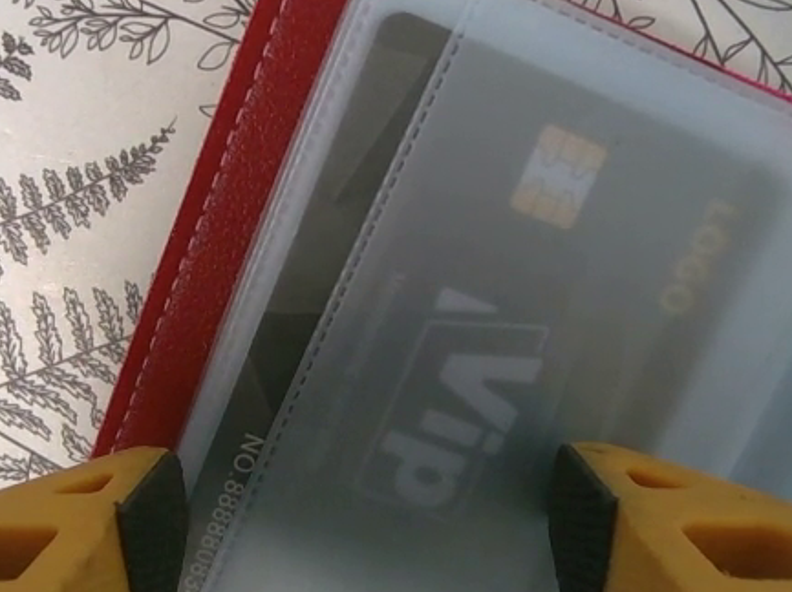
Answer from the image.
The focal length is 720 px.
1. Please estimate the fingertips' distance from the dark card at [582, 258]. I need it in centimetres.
4.0 centimetres
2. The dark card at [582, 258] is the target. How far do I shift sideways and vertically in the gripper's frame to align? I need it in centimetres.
2.7 centimetres right / 2.8 centimetres up
